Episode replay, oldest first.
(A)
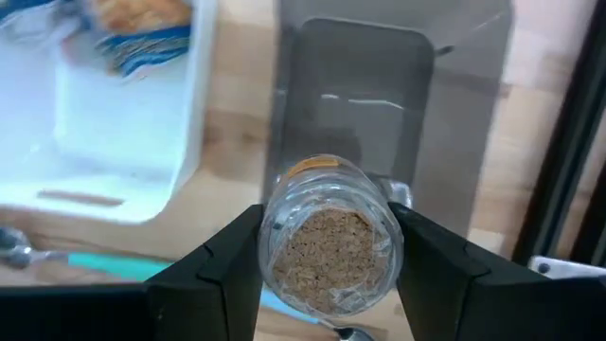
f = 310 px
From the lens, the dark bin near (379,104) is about 26.9 cm away.
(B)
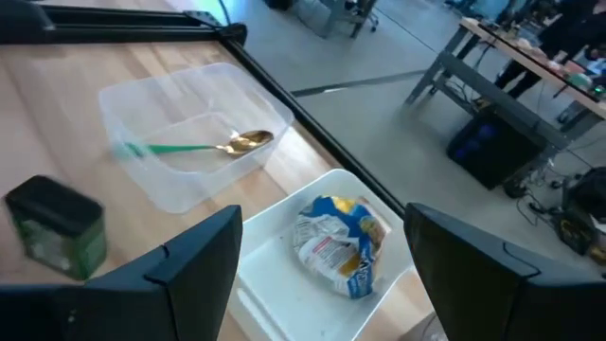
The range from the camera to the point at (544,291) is 5.3 cm.
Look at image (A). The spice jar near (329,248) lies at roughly 8.4 cm from the camera.
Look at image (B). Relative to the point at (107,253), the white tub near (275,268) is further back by 5.4 cm.
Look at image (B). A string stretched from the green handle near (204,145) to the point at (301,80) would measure 217.8 cm.
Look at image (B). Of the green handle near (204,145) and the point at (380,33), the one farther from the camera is the point at (380,33).
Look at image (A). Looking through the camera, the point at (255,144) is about 27.5 cm away.
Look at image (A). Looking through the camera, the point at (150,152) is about 27.1 cm away.
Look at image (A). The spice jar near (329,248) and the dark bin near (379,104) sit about 20.9 cm from each other.
